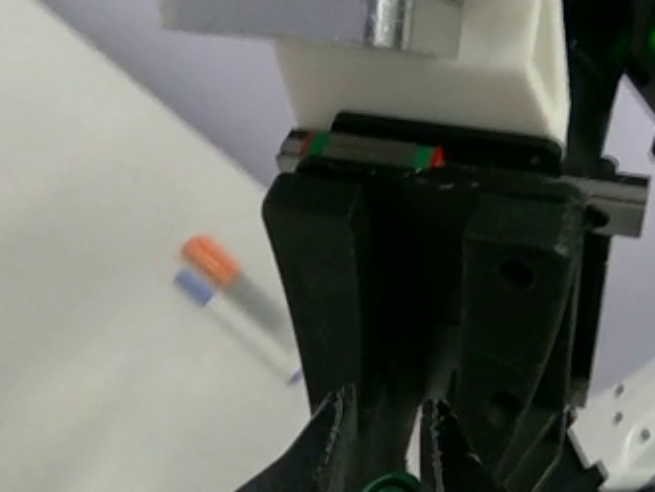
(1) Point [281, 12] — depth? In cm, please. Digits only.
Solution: 11.8
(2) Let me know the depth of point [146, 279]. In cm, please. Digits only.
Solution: 58.9
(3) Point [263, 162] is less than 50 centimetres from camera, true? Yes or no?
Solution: no
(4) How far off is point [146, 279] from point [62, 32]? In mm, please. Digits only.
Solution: 279
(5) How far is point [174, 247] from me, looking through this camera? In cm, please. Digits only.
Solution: 63.2
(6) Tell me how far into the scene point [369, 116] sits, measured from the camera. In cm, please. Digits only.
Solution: 16.7
